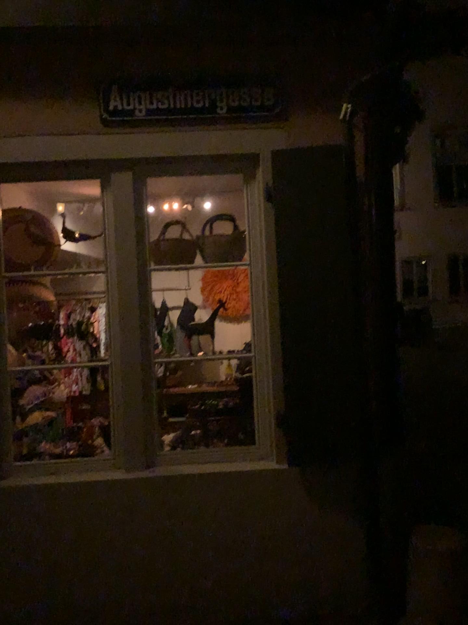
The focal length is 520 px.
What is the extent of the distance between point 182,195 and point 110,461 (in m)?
2.32

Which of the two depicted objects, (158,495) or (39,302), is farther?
(39,302)

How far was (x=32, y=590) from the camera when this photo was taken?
97.2 inches

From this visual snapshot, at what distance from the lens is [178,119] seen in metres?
2.56

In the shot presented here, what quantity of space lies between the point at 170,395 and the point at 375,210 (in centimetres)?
140

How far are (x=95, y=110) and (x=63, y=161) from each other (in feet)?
0.97

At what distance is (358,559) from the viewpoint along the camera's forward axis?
2537mm

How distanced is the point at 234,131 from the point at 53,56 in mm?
933

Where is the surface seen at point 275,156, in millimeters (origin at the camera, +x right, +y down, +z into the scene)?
(210, -737, 2572)

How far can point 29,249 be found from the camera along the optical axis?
333cm

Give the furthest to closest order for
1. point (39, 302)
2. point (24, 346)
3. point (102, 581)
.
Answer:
point (39, 302) → point (24, 346) → point (102, 581)

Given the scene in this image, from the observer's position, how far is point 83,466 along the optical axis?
2.57 meters

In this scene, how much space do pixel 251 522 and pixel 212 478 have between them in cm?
28

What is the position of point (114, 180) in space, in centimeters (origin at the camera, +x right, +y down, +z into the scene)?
(-58, -62, 257)

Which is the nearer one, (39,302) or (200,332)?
(200,332)

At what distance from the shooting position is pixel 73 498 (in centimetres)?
250

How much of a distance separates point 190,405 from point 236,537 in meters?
0.67

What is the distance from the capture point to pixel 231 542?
99.2 inches

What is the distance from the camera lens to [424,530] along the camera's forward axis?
7.92ft

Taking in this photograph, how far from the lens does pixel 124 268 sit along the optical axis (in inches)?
101

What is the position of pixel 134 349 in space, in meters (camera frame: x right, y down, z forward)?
(-0.49, 0.22, 2.59)

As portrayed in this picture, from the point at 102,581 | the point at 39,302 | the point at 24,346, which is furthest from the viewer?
the point at 39,302
